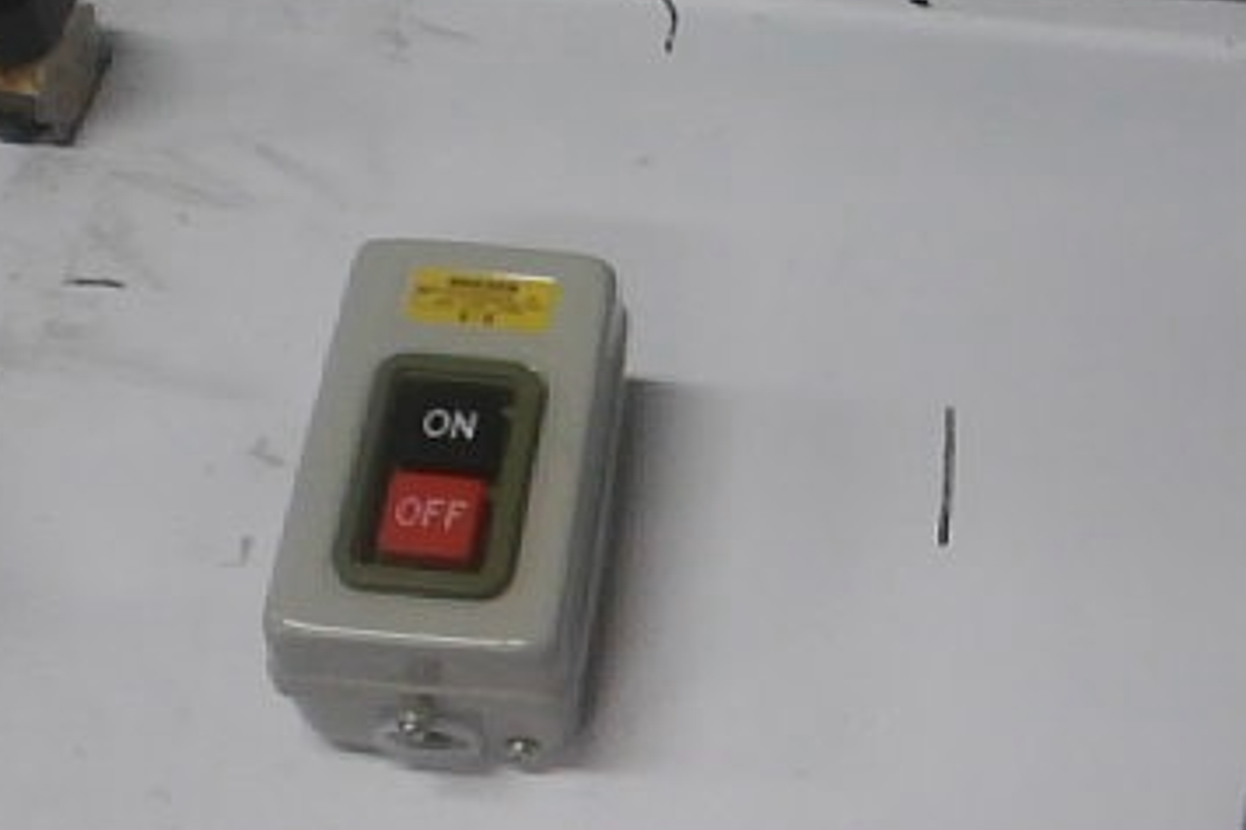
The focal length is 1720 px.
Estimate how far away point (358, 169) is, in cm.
43.4
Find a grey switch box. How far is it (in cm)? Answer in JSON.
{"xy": [442, 558], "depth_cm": 31.6}
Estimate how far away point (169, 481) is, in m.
0.384
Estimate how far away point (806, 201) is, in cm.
43.5
